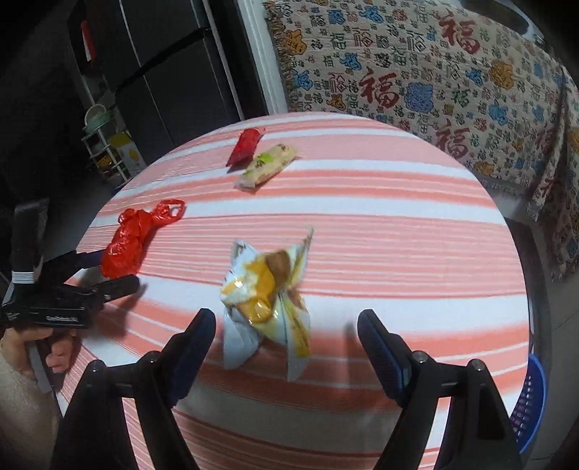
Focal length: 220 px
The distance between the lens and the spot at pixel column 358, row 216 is 197 mm.
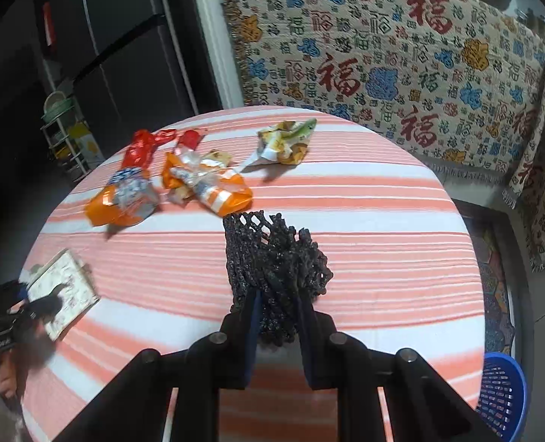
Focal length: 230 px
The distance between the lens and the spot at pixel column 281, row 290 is 122 mm.
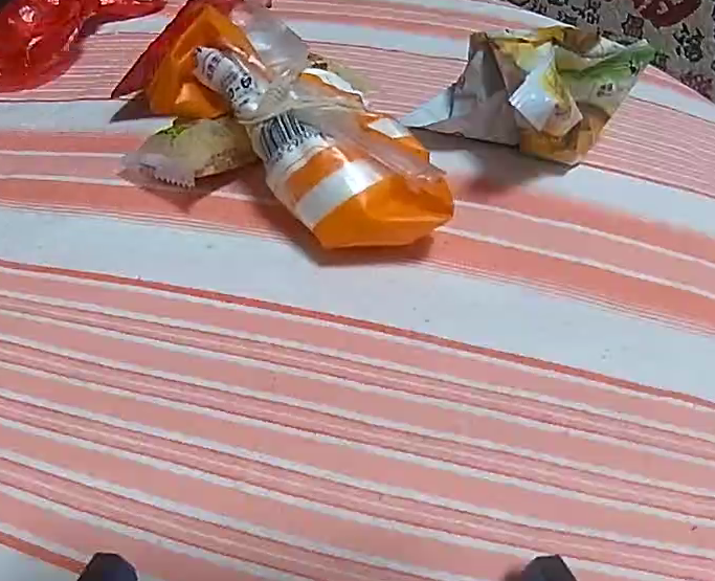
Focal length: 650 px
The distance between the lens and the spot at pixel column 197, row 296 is 170 mm.
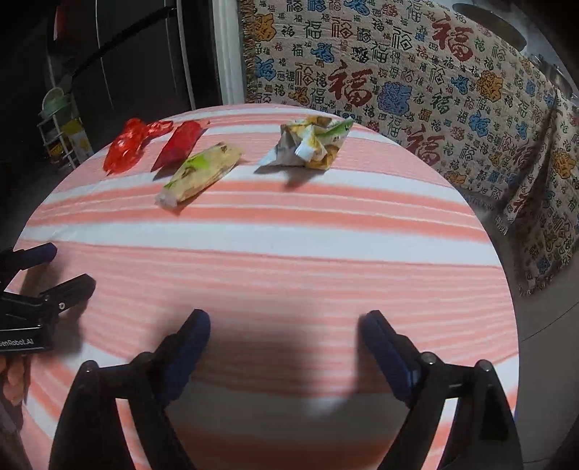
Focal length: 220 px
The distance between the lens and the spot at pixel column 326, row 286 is 120 mm.
